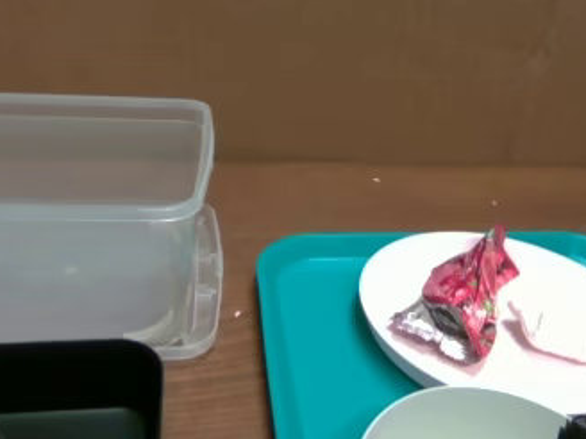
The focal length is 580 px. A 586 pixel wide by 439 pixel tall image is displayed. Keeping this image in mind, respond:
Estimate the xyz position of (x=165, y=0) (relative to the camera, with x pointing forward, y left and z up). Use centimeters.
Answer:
(54.3, 11.9, 20.4)

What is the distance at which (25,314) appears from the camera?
12.82 inches

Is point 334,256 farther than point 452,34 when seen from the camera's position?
No

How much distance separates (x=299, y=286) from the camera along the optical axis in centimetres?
42.2

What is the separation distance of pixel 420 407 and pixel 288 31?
0.409 meters

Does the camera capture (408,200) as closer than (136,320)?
No

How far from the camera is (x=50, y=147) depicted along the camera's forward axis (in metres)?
0.451

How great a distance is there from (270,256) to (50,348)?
183 mm

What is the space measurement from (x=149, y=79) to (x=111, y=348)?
0.353 m

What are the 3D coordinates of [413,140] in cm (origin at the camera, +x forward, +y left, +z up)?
(63.5, -13.0, 8.6)

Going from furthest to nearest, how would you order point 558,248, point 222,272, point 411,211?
point 411,211 > point 558,248 > point 222,272

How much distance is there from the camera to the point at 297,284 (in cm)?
42.4

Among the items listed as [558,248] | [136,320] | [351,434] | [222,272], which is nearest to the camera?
[351,434]

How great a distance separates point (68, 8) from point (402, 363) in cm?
43.8

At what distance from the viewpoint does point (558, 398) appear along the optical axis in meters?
0.334

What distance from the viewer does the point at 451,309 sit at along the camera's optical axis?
0.357 m

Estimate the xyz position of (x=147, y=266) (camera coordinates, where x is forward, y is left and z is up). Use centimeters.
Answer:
(31.3, 7.9, -2.6)

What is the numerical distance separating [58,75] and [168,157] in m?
0.193

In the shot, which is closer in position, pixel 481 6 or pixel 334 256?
pixel 334 256

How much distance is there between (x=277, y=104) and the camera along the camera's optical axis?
1.972ft

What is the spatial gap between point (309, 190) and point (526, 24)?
0.899ft

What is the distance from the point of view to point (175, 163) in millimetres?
461

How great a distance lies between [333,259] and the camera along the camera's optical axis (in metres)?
0.457
